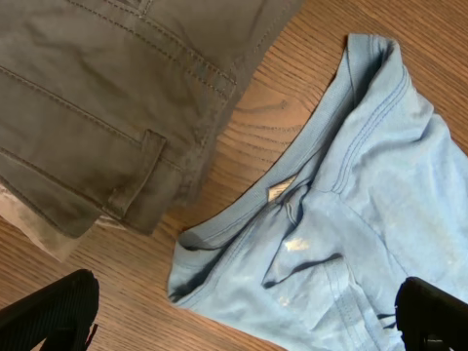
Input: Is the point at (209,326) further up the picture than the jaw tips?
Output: No.
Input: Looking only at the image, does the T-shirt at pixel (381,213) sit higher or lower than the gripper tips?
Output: Higher.
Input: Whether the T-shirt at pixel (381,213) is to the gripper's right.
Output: Yes.
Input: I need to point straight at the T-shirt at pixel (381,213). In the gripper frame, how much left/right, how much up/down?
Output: Right by 0.105 m / down by 0.064 m.
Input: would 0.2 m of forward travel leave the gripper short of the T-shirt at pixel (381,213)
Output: No.
